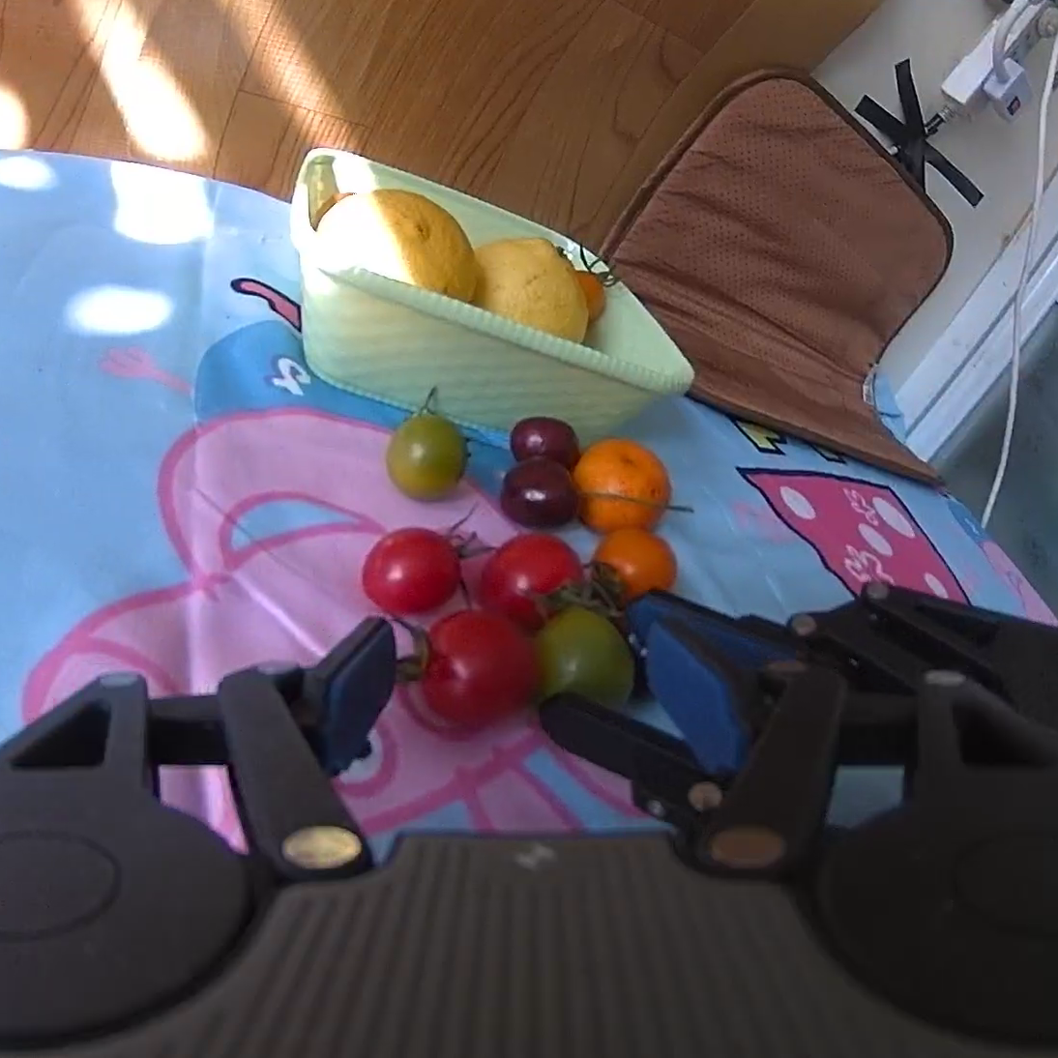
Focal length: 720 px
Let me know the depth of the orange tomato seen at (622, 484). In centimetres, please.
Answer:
Maybe 26.2 cm.
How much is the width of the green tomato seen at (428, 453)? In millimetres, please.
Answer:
I'd say 27 mm.
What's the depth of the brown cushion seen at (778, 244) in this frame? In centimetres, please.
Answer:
55.3 cm or so.
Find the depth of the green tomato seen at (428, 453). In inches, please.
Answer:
Around 8.9 in.
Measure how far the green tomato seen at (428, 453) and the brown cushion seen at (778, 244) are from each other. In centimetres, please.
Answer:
roughly 44.1 cm
